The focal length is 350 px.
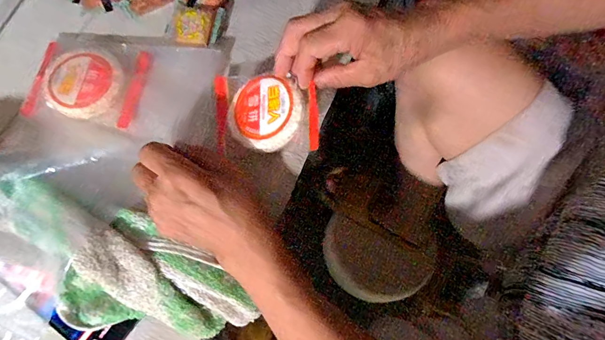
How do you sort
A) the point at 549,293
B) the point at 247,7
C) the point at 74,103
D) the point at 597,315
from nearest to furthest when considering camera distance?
the point at 597,315, the point at 549,293, the point at 74,103, the point at 247,7

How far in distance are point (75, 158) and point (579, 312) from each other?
44.9cm

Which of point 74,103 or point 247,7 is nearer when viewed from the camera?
point 74,103

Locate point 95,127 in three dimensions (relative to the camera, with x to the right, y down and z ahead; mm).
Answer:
(-211, -43, 353)

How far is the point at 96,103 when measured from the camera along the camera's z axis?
1.145ft

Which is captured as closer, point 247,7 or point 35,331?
point 35,331

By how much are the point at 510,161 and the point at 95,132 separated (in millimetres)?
445

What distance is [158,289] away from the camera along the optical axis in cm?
29.5

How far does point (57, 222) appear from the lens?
0.304 metres

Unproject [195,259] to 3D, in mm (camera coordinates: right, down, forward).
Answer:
(-94, 78, 302)

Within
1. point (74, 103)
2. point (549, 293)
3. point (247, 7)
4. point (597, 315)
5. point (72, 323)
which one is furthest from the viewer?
point (247, 7)

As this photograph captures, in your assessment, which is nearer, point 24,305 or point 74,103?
point 24,305

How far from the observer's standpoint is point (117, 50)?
370 millimetres

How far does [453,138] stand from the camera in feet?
1.357

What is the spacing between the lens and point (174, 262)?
11.86 inches

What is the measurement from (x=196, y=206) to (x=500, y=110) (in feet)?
1.056

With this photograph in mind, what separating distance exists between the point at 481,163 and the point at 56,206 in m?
0.443

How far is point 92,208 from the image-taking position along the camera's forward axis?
31.4cm

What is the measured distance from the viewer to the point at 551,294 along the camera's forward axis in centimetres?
27.4

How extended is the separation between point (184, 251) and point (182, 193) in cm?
6.7

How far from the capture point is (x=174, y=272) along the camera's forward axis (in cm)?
29.8

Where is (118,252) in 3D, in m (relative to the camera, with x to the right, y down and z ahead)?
(-0.159, 0.071, 0.298)

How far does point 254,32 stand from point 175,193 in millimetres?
224
